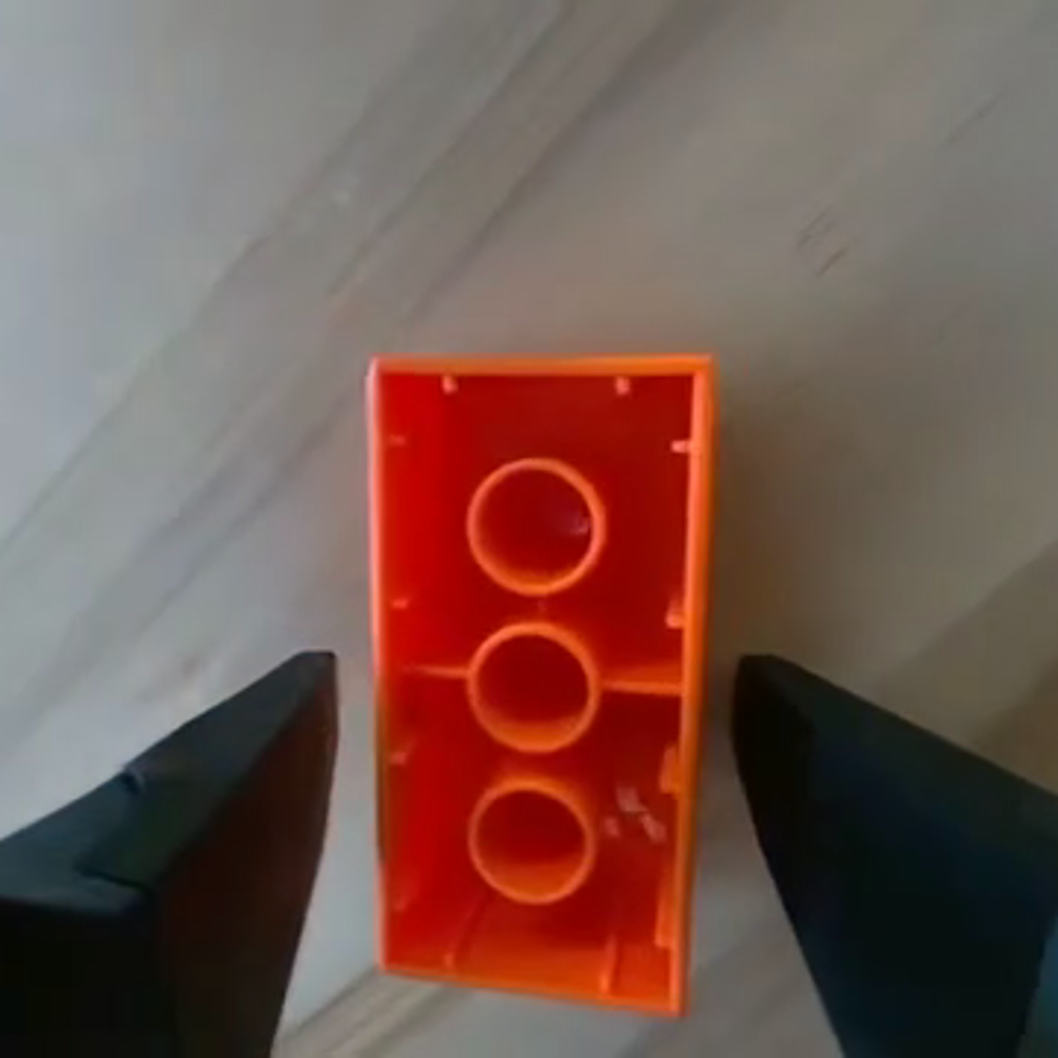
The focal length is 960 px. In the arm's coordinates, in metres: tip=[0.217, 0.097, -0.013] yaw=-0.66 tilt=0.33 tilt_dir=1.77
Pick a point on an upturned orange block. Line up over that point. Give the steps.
Upturned orange block: at (539, 668)
Spot straight below the gripper: (556, 704)
Error right in the picture ≈ 0.000 m
Error up in the picture ≈ 0.008 m
Picture right, in the arm's axes = (cos(yaw), sin(yaw)) = (cos(-0.66), sin(-0.66)) = (0.790, -0.613)
Picture up, in the arm's axes = (-sin(yaw), cos(yaw)) = (0.613, 0.790)
Move = error right · picture right + error up · picture up = 0.000 · (0.790, -0.613) + 0.008 · (0.613, 0.790) = (0.005, 0.006) m
Goal = tip + move = (0.217, 0.097) + (0.005, 0.006) = (0.222, 0.103) m
Distance to move = √(0.005² + 0.006²) = 0.008 m
Lined up before moving (within 0.02 m)? 0.008 < 0.02, so yes
